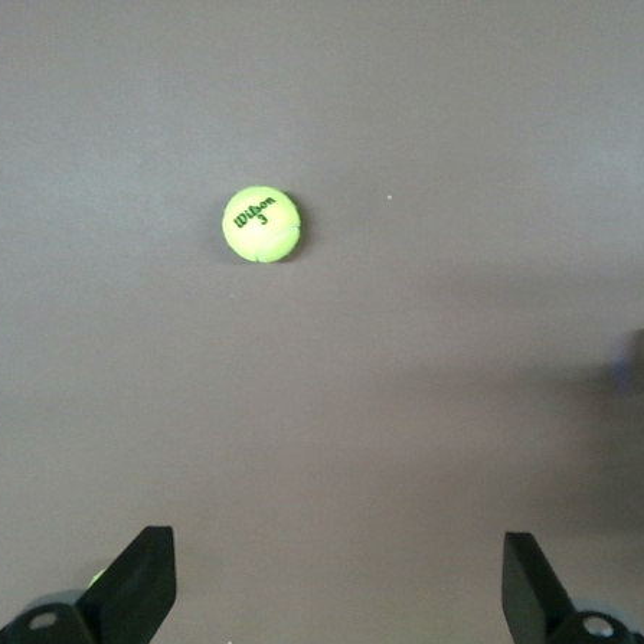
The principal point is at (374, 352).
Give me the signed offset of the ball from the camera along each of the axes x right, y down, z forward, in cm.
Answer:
-9.8, -11.0, 48.7
